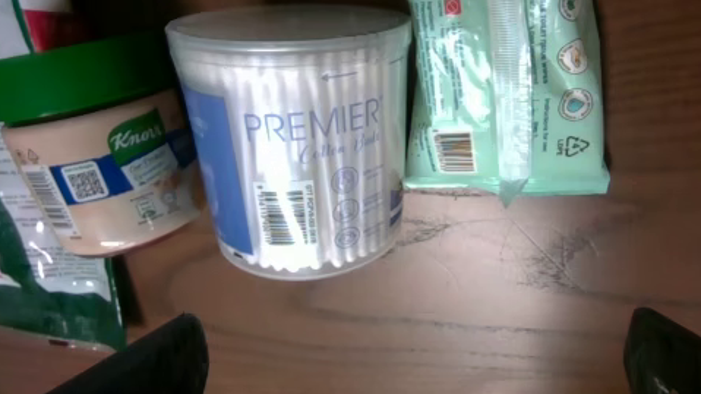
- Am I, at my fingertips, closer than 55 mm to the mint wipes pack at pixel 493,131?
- No
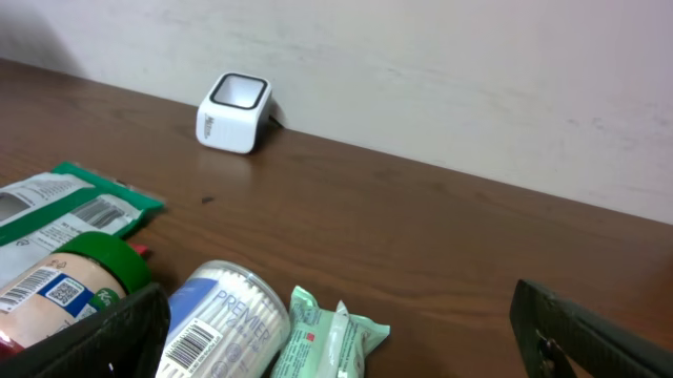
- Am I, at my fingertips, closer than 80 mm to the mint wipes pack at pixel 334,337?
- No
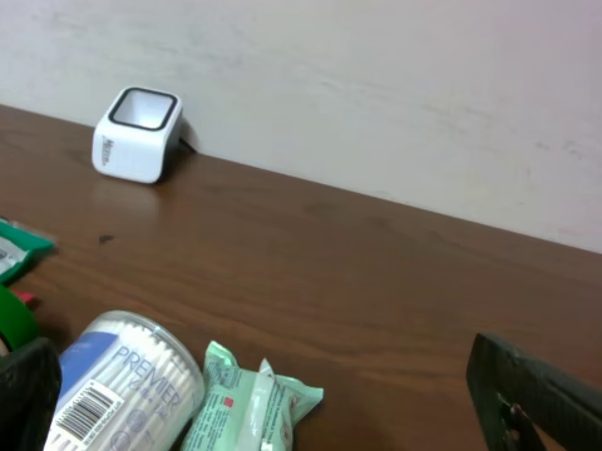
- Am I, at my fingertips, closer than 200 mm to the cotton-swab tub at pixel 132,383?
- Yes
